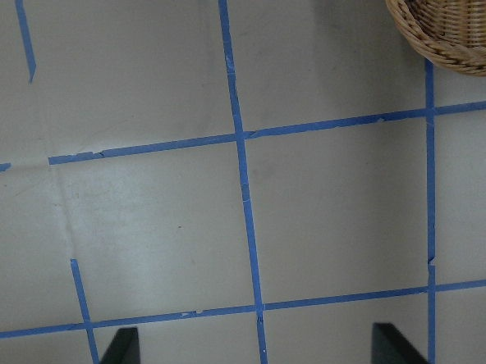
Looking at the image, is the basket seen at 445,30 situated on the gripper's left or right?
I'm going with right.

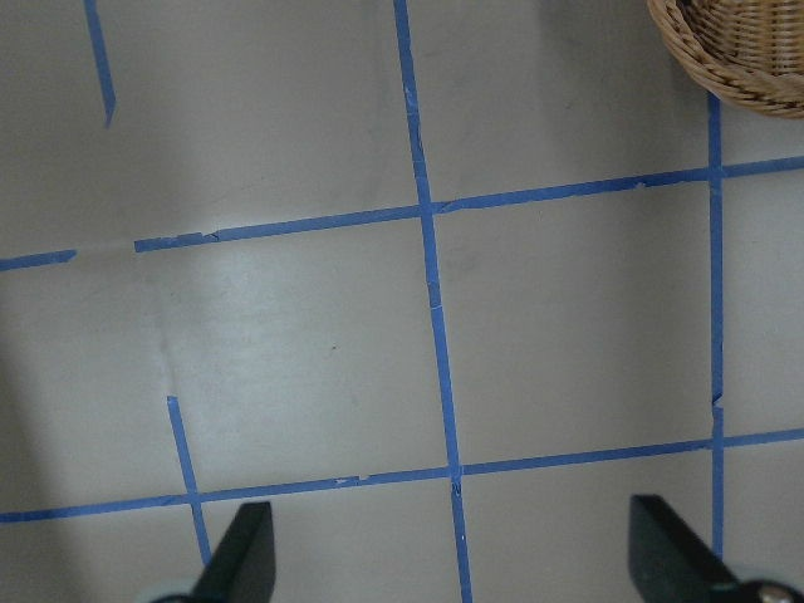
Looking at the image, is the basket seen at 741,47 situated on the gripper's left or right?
I'm going with right.

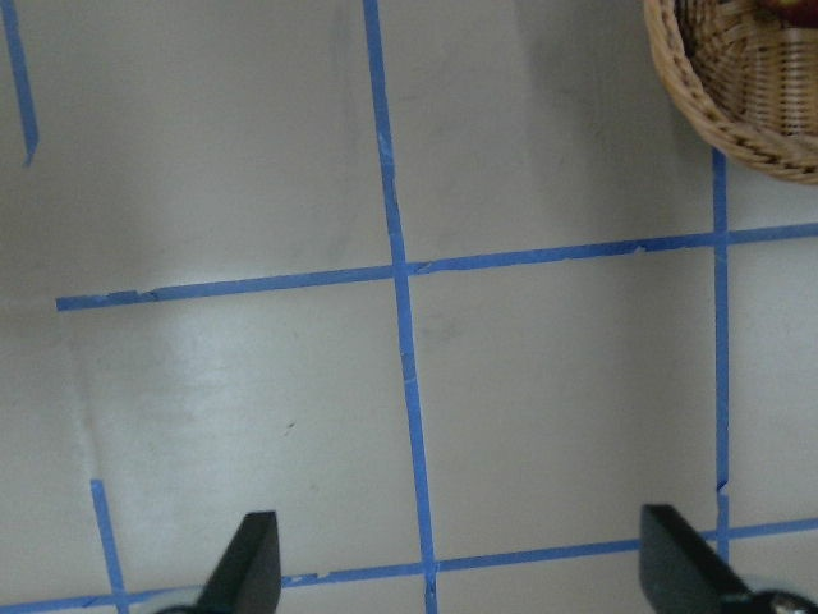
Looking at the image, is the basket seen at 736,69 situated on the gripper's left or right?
I'm going with right.

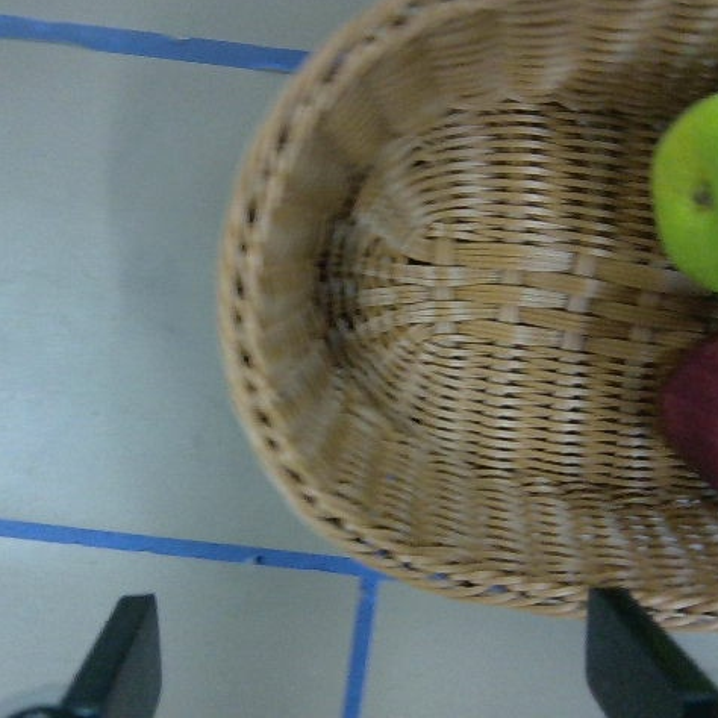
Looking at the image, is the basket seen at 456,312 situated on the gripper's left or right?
I'm going with right.

